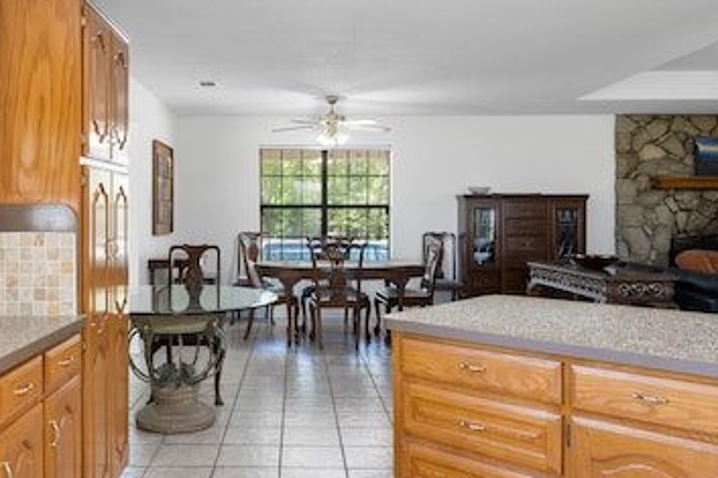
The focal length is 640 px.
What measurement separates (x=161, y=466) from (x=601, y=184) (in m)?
6.20

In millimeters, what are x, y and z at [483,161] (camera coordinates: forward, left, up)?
(7690, -1413, 917)

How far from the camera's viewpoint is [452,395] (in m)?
2.37

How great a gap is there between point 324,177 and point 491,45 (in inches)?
136

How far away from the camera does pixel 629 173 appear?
25.4ft

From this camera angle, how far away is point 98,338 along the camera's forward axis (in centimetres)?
250

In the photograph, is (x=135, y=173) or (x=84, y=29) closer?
(x=84, y=29)

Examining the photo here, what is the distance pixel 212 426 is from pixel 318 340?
2.16 meters

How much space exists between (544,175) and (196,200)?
406 cm

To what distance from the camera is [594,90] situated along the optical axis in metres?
6.16

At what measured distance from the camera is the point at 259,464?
3.18 m

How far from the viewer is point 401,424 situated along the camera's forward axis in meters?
2.50

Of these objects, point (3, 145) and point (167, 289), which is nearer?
point (3, 145)

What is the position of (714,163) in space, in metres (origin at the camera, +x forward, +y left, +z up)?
(7.57, -3.85, 0.85)

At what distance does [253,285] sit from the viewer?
243 inches

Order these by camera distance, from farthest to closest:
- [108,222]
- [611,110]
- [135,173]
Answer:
1. [611,110]
2. [135,173]
3. [108,222]

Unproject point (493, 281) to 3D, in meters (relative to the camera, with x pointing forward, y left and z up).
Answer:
(7.11, -1.40, -0.44)

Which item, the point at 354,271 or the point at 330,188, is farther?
the point at 330,188

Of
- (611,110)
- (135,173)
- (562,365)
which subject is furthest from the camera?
(611,110)

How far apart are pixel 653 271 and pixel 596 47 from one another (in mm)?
1729

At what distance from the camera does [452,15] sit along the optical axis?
3.68 meters

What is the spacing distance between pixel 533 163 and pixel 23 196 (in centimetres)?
646

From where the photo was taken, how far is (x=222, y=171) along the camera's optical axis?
730 centimetres
